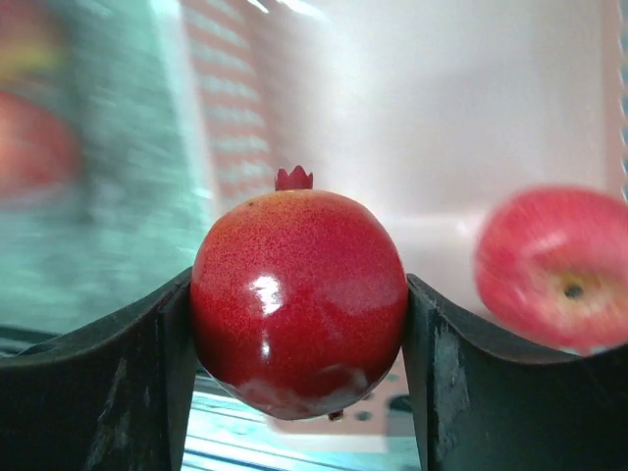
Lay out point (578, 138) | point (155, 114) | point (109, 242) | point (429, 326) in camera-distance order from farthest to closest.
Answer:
point (109, 242), point (155, 114), point (578, 138), point (429, 326)

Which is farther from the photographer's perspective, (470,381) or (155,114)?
(155,114)

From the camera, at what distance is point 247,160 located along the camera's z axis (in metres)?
0.260

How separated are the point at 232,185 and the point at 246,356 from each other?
0.597 ft

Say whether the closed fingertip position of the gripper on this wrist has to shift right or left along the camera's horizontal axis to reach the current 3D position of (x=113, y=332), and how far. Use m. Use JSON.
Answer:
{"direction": "left", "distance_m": 0.043}

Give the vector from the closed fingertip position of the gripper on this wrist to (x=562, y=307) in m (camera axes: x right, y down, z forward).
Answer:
(0.112, 0.017, 0.023)

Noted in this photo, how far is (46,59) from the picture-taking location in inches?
10.77

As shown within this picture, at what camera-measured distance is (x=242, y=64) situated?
246 mm

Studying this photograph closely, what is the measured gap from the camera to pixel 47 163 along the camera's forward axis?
0.289 m

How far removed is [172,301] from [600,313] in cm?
17.7

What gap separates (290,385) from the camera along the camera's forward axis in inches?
4.03

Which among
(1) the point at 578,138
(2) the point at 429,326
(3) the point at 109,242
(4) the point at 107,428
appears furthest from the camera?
(3) the point at 109,242

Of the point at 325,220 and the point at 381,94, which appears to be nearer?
the point at 325,220

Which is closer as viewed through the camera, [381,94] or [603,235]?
[603,235]

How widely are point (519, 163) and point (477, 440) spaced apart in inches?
7.56

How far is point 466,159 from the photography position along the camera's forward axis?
230mm

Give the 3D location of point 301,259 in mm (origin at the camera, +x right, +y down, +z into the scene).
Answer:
(-5, 7, 104)

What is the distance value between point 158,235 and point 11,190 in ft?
0.404

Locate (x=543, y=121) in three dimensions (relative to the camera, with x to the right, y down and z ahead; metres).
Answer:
(0.126, -0.063, 0.217)

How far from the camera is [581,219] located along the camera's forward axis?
0.549 feet

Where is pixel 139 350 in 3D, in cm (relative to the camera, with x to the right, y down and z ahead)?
(-4.0, 2.6, 8.4)

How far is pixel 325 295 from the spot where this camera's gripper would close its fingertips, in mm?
48

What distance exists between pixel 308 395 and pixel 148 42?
0.255 meters

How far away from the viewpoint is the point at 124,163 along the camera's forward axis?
28.0 cm

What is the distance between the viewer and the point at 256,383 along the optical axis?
4.09 inches

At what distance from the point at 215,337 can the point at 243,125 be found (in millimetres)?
181

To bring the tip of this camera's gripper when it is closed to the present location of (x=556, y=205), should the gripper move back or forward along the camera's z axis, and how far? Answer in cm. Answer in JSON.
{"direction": "forward", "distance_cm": 2.4}
